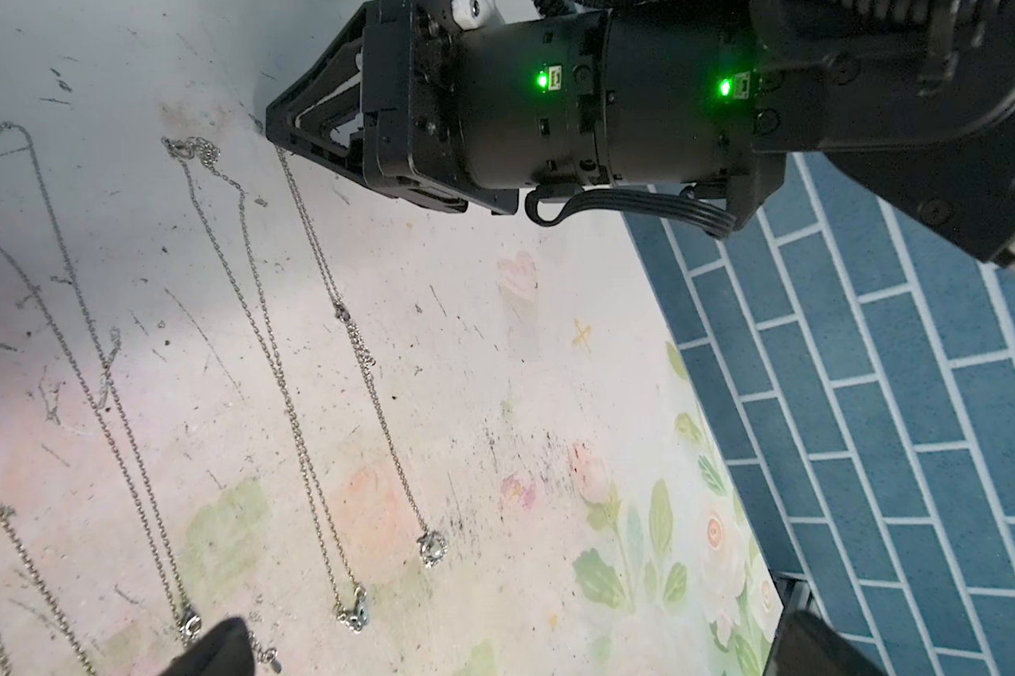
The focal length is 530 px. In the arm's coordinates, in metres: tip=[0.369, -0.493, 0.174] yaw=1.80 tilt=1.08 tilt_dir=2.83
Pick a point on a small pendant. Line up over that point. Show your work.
Small pendant: pixel (434, 544)
Going straight down, the gripper lands at: (224, 586)
Offset right in the picture ≈ 0.094 m
Offset up in the picture ≈ 0.014 m
Picture right, in the arm's axes = (cos(yaw), sin(yaw)) = (cos(1.80), sin(1.80)) = (-0.227, 0.974)
Picture up, in the arm's axes = (-sin(yaw), cos(yaw)) = (-0.974, -0.227)
Move = offset right × picture right + offset up × picture up = 0.094 × (-0.227, 0.974) + 0.014 × (-0.974, -0.227) = (-0.035, 0.088) m
Goal = tip + move = (0.369, -0.493) + (-0.035, 0.088) = (0.334, -0.405) m
Distance to move = √((-0.035)² + 0.088²) = 0.095 m
Already lined up (within 0.02 m)? 0.095 ≥ 0.02, so no
